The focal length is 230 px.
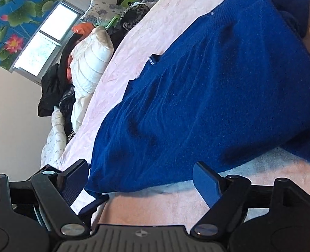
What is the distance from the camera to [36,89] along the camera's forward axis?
212.5 centimetres

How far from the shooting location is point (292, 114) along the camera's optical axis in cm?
12.6

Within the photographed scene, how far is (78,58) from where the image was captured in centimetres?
103.0

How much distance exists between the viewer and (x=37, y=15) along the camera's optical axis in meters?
2.16

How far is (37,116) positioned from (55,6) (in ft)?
4.46

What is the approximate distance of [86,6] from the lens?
2506 mm

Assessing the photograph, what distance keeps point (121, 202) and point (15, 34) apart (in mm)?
2514

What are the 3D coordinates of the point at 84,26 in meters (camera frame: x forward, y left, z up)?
(1.170, 0.399, 0.568)

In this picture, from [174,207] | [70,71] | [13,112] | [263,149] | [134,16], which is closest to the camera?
[263,149]

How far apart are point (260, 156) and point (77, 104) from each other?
3.129 ft

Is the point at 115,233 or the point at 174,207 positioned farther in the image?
the point at 174,207

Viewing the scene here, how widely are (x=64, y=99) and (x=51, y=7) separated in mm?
1805

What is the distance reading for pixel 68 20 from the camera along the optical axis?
2.40m

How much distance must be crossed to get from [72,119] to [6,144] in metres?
1.39

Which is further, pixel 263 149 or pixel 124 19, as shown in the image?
pixel 124 19

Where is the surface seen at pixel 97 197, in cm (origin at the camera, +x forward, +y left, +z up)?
(35.1, 9.2, -11.8)

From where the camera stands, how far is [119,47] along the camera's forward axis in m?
0.87

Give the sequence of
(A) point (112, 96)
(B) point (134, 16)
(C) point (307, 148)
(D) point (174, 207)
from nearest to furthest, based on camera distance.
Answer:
(C) point (307, 148)
(D) point (174, 207)
(A) point (112, 96)
(B) point (134, 16)

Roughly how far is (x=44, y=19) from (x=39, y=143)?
1418 mm

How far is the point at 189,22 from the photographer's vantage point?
402 millimetres

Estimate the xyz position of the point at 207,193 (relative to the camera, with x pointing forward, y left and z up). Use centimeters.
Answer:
(10.1, -2.5, -3.2)

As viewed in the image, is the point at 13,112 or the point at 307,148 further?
the point at 13,112

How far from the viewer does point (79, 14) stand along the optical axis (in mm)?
2464
